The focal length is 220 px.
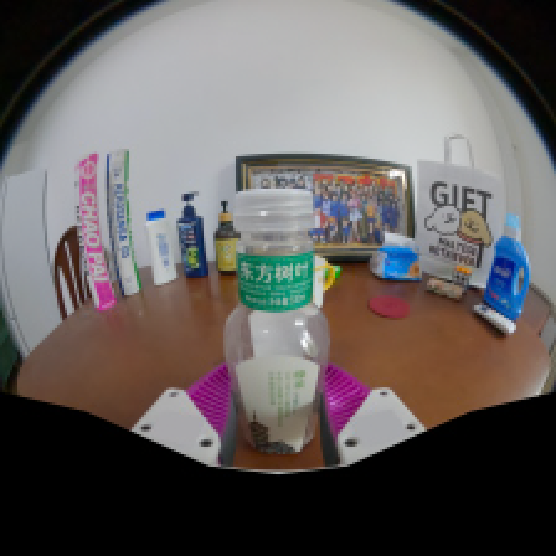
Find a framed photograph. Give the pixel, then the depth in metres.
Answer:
[326, 192], 0.631 metres

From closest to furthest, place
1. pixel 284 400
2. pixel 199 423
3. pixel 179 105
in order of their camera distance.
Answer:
pixel 199 423 < pixel 284 400 < pixel 179 105

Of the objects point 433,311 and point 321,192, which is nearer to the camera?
point 433,311

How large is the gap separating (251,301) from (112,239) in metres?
0.517

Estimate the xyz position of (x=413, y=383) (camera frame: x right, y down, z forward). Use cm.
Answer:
(16.6, 13.2, 20.5)

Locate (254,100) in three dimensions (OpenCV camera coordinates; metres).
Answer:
(-0.087, -0.616, 0.563)

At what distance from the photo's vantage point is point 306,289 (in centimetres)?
10.1

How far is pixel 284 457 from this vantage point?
14.2cm

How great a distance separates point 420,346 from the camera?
0.880ft

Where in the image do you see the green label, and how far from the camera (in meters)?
[281, 279], 0.094 meters

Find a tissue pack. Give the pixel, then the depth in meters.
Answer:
[398,256], 0.509 meters

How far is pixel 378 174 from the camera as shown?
0.624 m

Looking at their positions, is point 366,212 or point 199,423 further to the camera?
point 366,212

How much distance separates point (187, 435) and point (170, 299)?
45.0cm

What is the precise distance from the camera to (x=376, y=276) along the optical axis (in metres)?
0.551

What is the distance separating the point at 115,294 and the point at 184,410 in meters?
0.578

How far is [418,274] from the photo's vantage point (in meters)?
0.499

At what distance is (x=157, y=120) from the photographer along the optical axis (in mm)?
551

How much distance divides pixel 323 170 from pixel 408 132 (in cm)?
45.4

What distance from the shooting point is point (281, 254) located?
0.091m

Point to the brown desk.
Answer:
(150, 348)

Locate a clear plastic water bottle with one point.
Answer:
(279,323)
